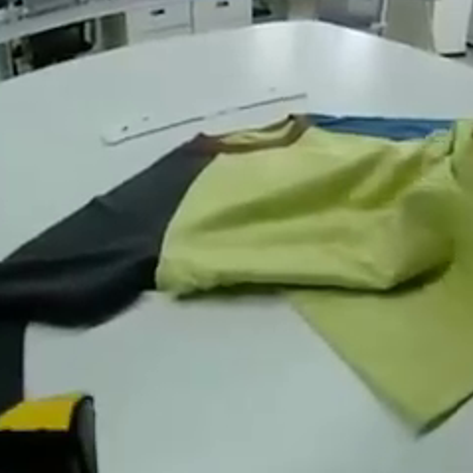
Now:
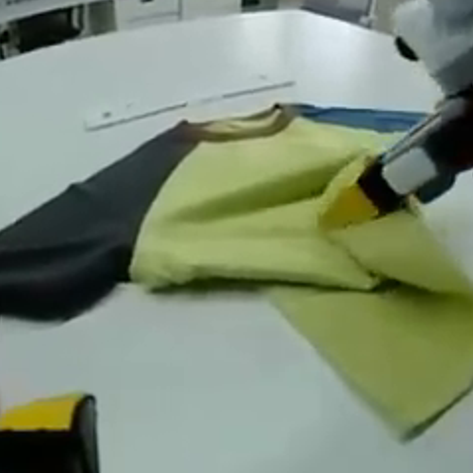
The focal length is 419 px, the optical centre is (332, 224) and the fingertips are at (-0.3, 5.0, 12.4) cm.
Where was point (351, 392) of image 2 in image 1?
[368, 391]
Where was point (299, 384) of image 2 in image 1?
[317, 385]
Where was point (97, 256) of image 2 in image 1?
[124, 267]
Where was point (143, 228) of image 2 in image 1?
[166, 238]
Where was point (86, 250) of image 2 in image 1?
[111, 261]
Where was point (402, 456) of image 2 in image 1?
[415, 452]
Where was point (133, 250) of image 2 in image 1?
[158, 259]
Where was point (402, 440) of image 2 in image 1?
[416, 436]
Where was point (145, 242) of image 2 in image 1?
[169, 251]
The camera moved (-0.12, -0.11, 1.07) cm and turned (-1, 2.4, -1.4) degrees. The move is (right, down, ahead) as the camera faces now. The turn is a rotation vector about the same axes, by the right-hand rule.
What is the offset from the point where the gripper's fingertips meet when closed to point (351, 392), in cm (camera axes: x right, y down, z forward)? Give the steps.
In image 1: (368, 391)
Lens distortion: too large to triangulate
Depth ≈ 20.4 cm
Right of the camera ≈ 1.0 cm
Down from the camera ≈ 8.7 cm
Offset = (right, down, depth) - fingertips = (1.0, 8.7, 20.4) - (-0.3, 5.0, 12.4) = (1.3, 3.7, 8.0) cm
Is that point where the fingertips would close? no
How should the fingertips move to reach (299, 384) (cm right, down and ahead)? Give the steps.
In image 1: (317, 385)
Lens distortion: small
With the camera's turn undone = (317, 385) rotated by (1, -2.4, 1.4) degrees = (296, 376)
Disparity in y = 376 - 384 = -8 px, too small to triangulate
Depth ≈ 20.5 cm
Right of the camera ≈ -1.7 cm
Down from the camera ≈ 8.3 cm
Offset = (right, down, depth) - fingertips = (-1.7, 8.3, 20.5) - (-0.3, 5.0, 12.4) = (-1.4, 3.3, 8.1) cm
Is that point where the fingertips would close? no
